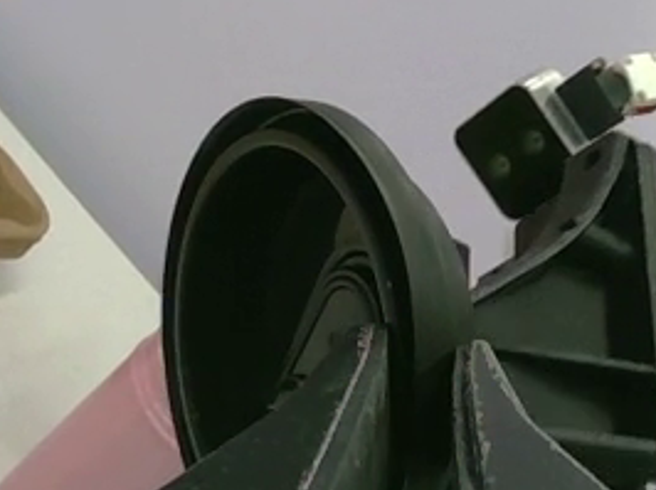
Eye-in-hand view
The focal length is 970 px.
**Question:** what is distance of the surface at (440, 245) to the camera
**Answer:** ~158 millimetres

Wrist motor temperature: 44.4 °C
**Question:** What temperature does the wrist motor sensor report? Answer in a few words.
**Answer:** 44.4 °C

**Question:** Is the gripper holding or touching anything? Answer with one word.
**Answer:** Yes

**Question:** From the camera's point of view, which is nearer: the surface at (598, 387) or the spot @ (297, 284)?
**Answer:** The spot @ (297, 284)

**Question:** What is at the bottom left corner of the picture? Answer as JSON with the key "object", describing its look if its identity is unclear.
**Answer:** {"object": "smooth pink object, partly out of view"}

**Question:** Depth of the surface at (129, 481) from the viewer?
**Answer:** ~490 millimetres

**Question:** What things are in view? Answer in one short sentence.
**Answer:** There is a round, hollow black object between dark gripper fingers, a pink object, part of a brown object, a white surface and black robot hardware.

